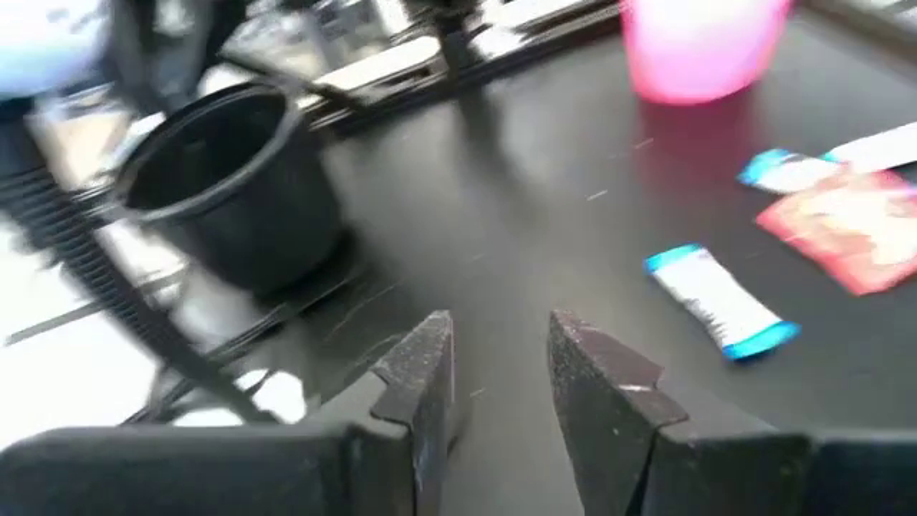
Along the camera's viewing axis, the pink cup is 40.2 cm out.
Along the tool axis, the red packet sits beyond the tool tip by 20.4 cm.
With the gripper as reference, the red packet sits to the right.
Relative to the end effector, the pink cup falls on the right.
For the fingers to point right at the pink cup, the wrist-cam view says move up.
